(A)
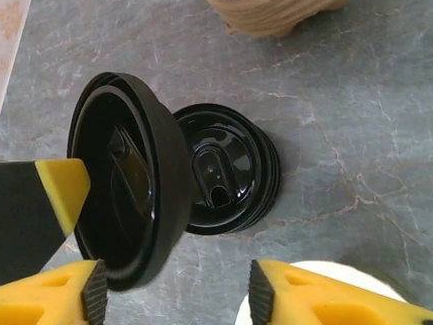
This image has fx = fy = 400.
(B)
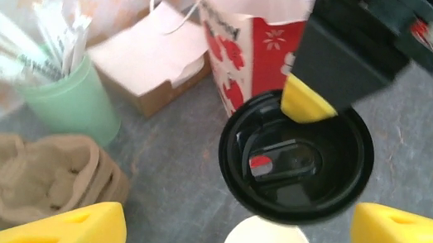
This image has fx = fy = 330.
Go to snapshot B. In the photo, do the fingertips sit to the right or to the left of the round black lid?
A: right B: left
B
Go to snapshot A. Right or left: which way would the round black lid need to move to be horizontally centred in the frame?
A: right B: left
A
